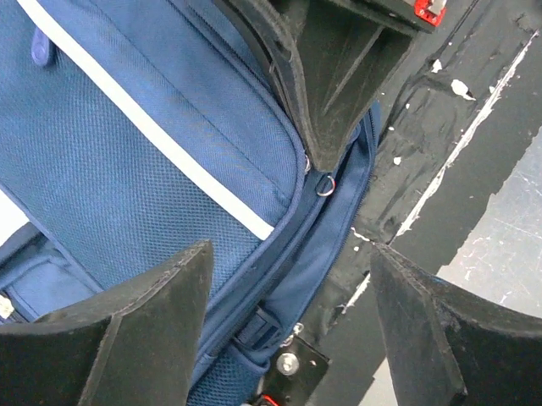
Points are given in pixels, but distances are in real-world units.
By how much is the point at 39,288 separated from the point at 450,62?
0.377m

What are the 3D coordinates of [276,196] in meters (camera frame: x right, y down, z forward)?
(0.003, -0.003, 0.192)

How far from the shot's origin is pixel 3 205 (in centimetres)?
23.8

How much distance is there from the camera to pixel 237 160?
197 mm

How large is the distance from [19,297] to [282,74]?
21.5cm

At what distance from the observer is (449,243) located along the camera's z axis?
328 millimetres

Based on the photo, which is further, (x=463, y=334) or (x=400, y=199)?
(x=400, y=199)

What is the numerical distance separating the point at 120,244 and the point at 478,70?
0.340 meters

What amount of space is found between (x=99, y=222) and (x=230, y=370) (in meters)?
0.149

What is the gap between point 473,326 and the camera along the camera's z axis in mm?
63

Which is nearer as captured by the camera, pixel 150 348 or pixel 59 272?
pixel 150 348

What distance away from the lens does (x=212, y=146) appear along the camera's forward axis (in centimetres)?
19.9

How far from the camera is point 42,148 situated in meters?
0.224

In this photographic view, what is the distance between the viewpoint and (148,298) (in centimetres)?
8.9

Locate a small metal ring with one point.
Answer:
(325, 183)

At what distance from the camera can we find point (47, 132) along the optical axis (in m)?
0.222

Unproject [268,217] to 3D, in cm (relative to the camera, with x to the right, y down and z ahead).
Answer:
(-0.1, 0.8, 19.5)

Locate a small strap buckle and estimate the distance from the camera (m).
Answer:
[258, 328], 0.276 m

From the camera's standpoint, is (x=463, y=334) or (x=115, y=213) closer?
(x=463, y=334)

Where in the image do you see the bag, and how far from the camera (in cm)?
(113, 143), 22.2 cm
